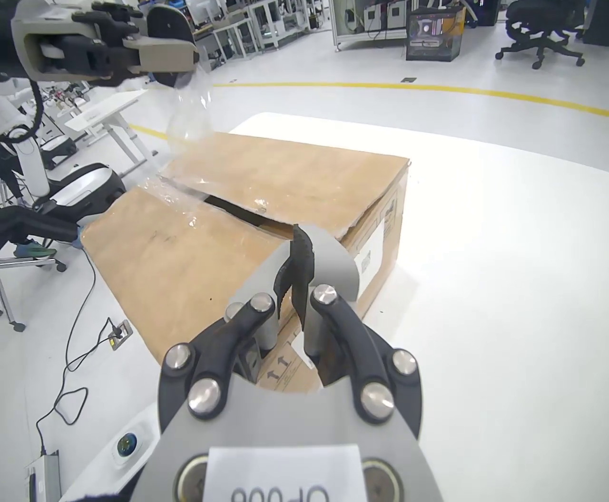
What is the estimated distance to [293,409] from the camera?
0.181ft

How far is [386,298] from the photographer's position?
0.969ft

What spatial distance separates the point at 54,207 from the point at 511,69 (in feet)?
12.500

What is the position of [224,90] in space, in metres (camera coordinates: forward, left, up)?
(3.317, 1.079, 2.237)

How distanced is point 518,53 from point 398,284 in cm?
316.0

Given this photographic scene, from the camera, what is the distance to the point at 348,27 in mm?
2841

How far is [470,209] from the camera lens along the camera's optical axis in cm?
33.7

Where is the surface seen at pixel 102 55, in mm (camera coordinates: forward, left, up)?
(140, 131, 125)

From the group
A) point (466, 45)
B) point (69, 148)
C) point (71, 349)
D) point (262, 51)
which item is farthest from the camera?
point (262, 51)

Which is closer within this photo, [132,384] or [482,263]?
[482,263]

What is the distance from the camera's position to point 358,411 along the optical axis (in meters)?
0.054

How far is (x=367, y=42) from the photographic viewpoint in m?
3.027

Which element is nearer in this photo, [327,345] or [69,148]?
[327,345]

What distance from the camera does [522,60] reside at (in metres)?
1.822

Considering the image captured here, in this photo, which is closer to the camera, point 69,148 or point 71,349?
point 71,349

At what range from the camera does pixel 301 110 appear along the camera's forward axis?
218.6 cm

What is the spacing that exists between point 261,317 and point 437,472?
0.252 metres

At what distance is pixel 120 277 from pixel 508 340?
1.297 ft

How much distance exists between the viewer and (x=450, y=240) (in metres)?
0.317

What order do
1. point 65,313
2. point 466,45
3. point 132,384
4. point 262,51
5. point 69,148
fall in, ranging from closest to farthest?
point 132,384, point 65,313, point 466,45, point 69,148, point 262,51

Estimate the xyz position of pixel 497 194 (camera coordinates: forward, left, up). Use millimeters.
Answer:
(339, -313, 73)

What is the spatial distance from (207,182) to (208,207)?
0.037 meters

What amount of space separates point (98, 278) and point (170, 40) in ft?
5.874
